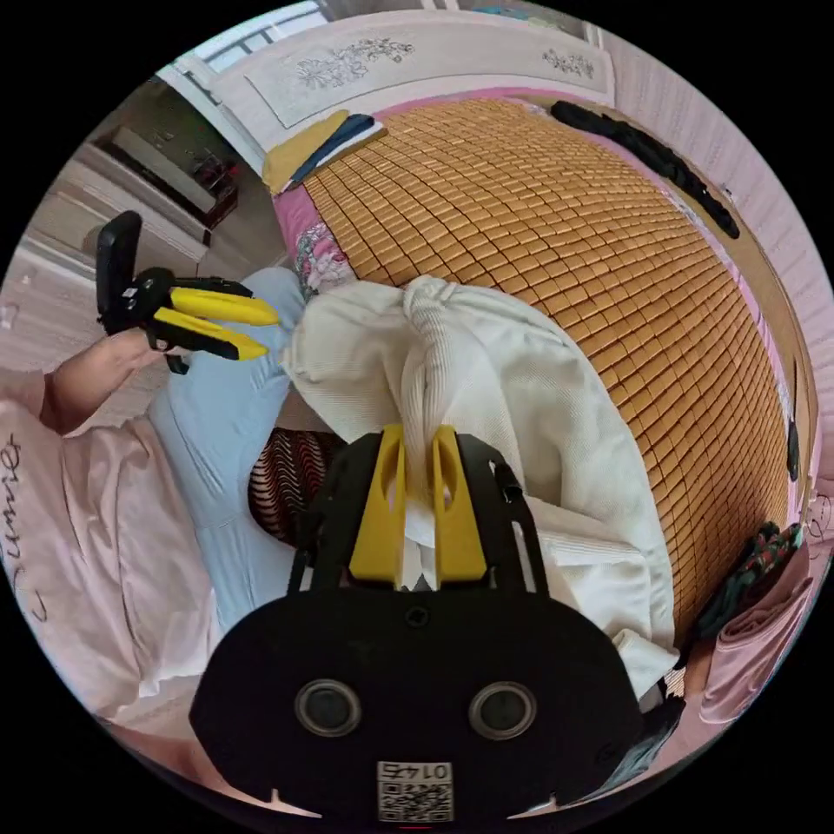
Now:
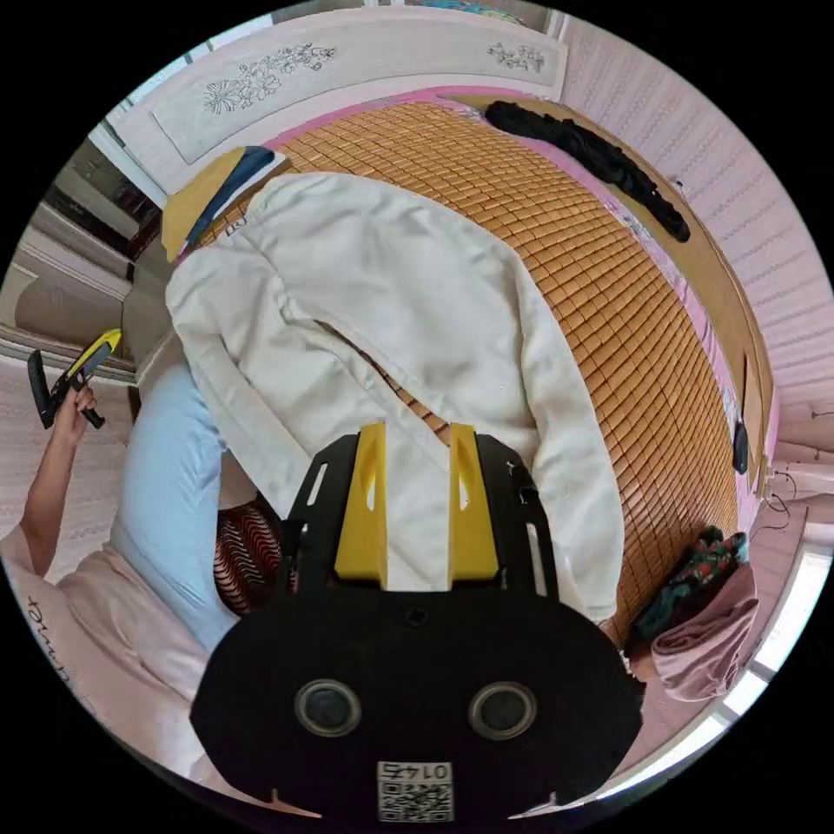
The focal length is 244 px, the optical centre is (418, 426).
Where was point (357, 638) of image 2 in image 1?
on the gripper
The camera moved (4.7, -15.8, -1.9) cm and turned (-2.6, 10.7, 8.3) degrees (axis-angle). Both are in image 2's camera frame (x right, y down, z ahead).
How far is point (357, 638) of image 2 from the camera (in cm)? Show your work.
Same point in image 1: it moves with the camera, so can't triangulate
Depth ~ 3.9 cm
